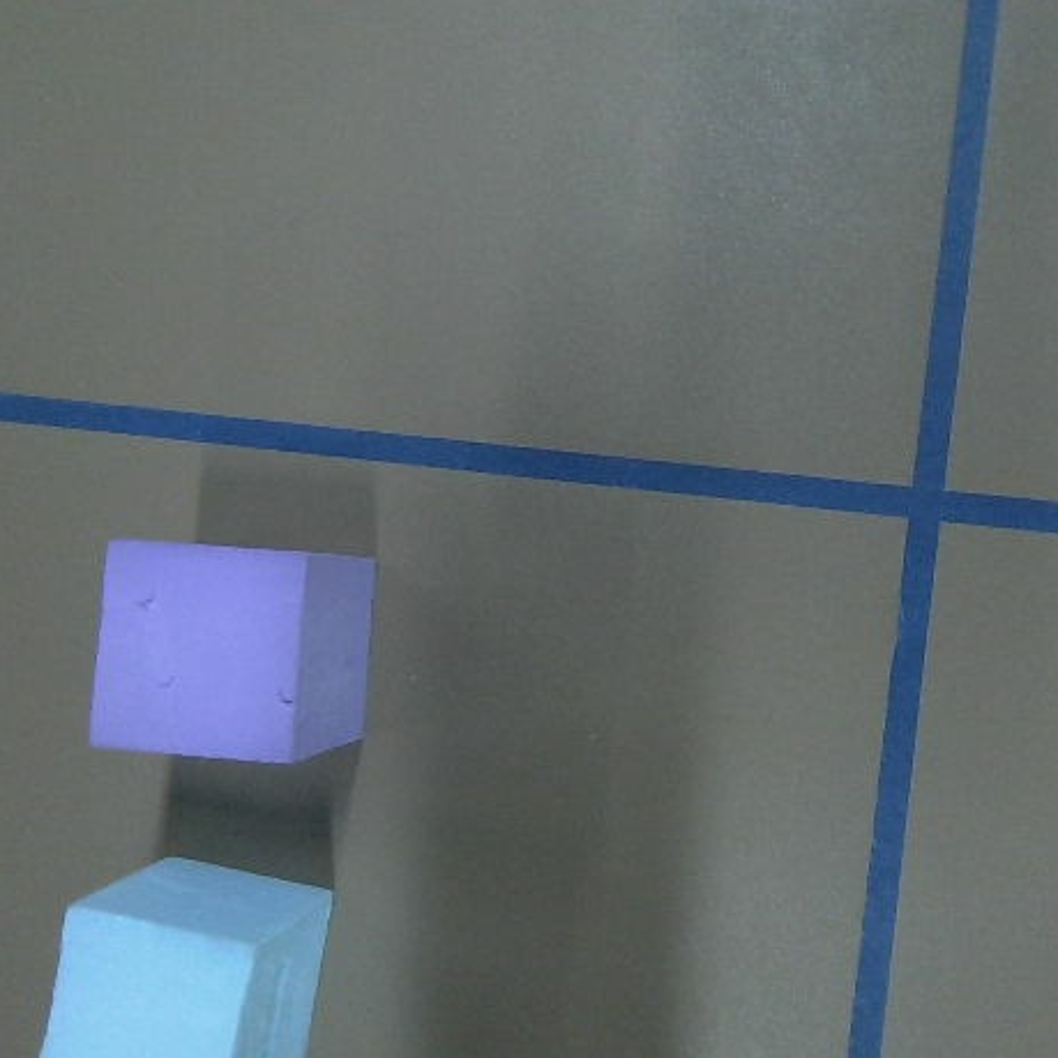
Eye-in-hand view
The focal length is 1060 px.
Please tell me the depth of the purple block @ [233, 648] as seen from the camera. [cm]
approximately 30.9cm
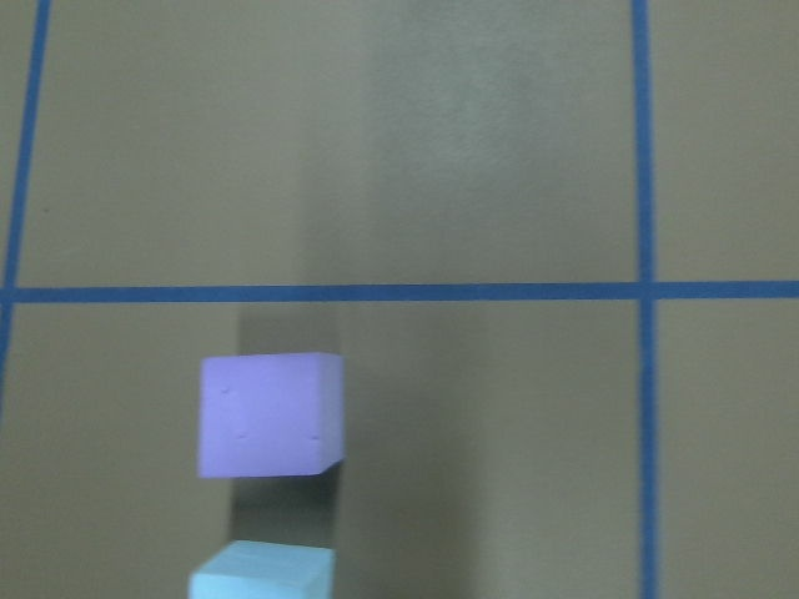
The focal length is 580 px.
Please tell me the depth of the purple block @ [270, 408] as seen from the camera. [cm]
approximately 30.6cm
